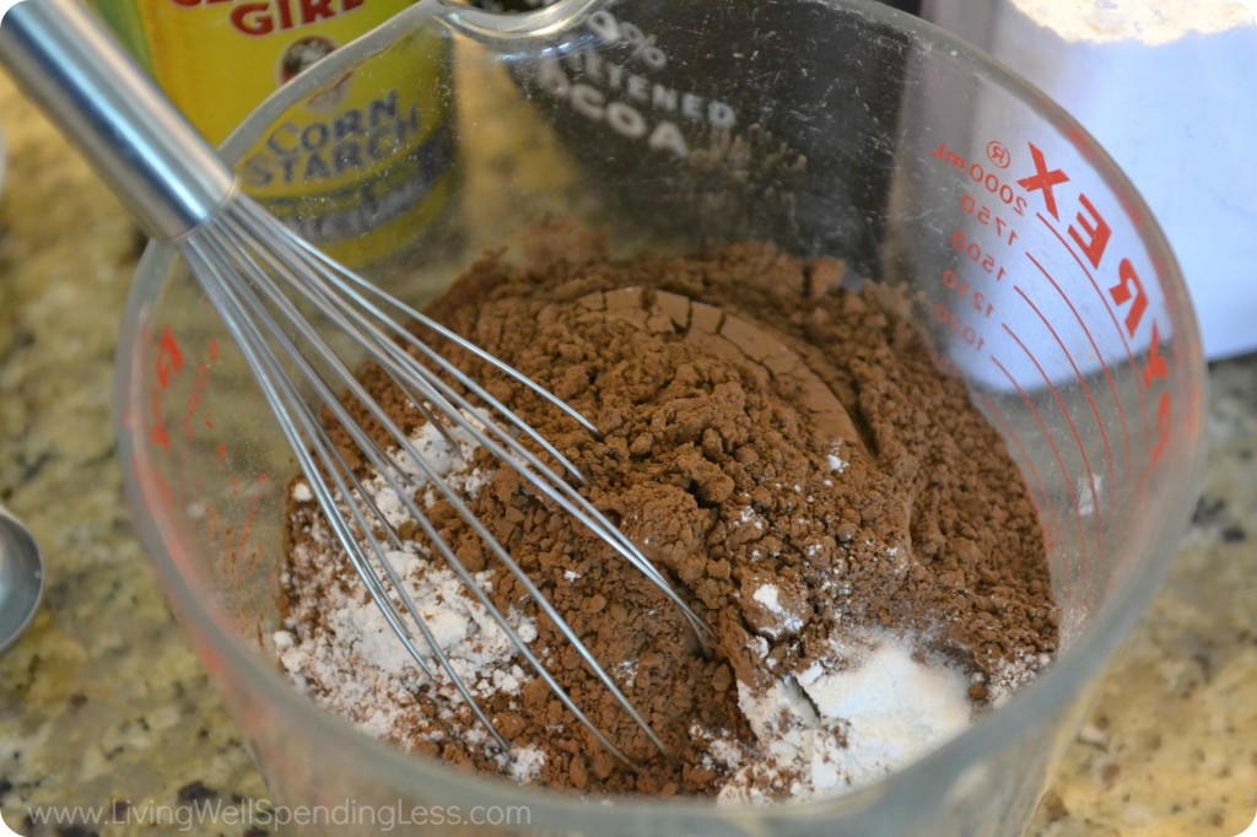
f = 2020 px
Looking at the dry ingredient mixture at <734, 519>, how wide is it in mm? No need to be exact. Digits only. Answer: 138
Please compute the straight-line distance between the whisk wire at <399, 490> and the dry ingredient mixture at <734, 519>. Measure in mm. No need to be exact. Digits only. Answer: 62
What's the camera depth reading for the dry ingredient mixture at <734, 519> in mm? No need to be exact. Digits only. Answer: 366
